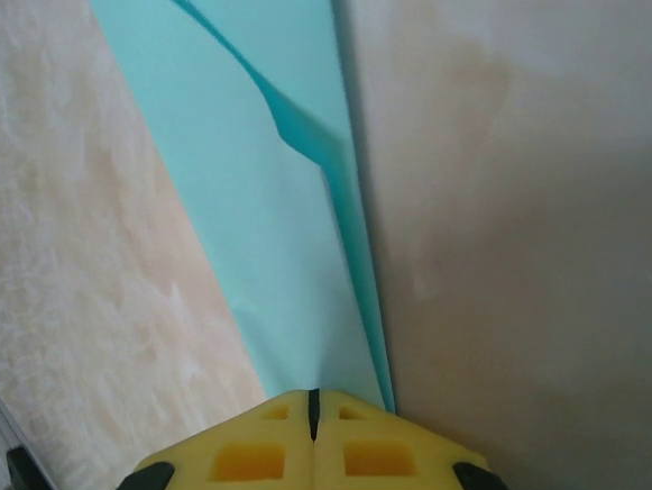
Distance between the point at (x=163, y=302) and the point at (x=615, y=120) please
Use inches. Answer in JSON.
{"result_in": 4.8}
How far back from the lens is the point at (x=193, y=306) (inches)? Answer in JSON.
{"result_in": 4.9}
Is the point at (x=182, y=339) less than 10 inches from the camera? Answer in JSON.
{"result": true}
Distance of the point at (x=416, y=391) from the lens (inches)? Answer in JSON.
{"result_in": 3.1}
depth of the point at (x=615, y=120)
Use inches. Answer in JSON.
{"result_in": 2.1}
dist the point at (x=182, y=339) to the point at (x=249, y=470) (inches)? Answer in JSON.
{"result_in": 2.7}
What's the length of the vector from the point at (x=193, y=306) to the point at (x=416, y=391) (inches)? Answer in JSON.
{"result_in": 2.8}
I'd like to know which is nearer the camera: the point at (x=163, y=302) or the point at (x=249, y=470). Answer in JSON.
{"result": "point at (x=249, y=470)"}
